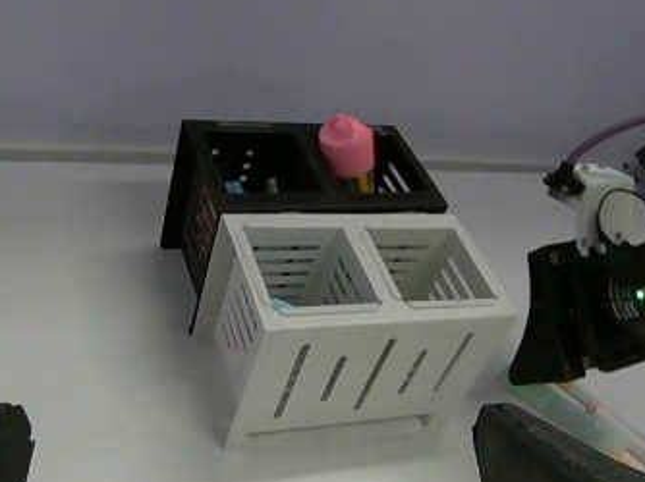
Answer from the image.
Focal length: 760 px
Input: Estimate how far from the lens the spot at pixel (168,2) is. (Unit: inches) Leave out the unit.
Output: 27.2
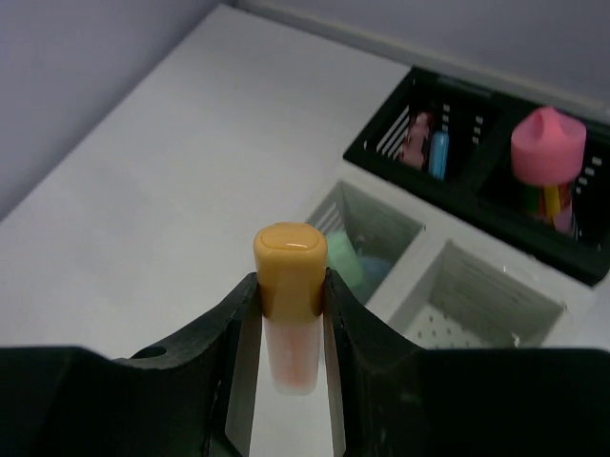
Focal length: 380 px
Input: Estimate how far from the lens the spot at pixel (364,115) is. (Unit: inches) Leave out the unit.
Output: 18.7
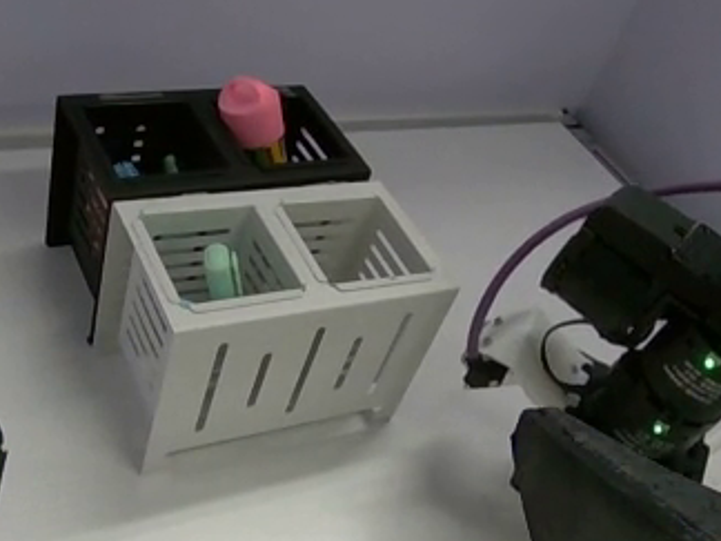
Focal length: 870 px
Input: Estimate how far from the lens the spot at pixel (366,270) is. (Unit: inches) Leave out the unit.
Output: 23.5
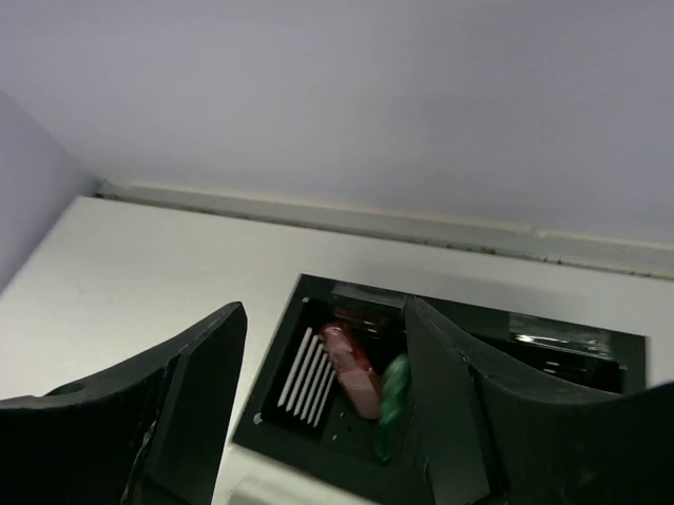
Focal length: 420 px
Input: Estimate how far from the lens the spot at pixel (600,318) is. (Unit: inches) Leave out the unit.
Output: 12.7
